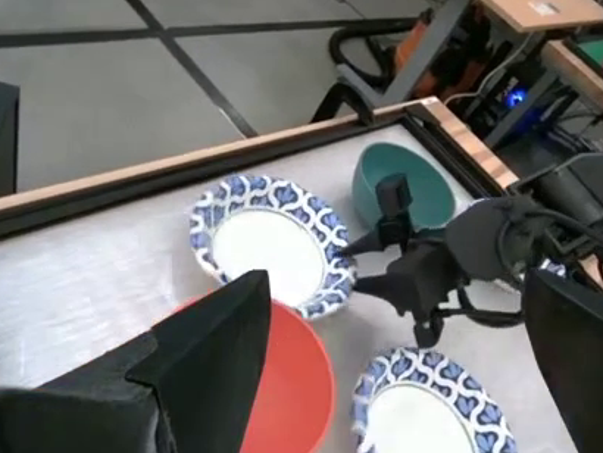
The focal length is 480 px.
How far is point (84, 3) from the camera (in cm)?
202.0
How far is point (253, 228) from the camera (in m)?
0.57
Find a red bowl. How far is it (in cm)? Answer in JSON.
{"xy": [294, 403], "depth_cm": 41.3}
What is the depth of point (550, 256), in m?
0.42
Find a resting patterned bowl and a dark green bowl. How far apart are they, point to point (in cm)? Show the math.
Resting patterned bowl: at (265, 227), depth ≈ 58.6 cm
Dark green bowl: at (386, 161), depth ≈ 72.4 cm
Difference in the image plane ≈ 18.4 cm
Depth difference = 72.4 - 58.6 = 13.8 cm
Total distance = sqrt(difference in the image plane^2 + depth difference^2) = sqrt(18.4^2 + 13.8^2) = 23.0 cm
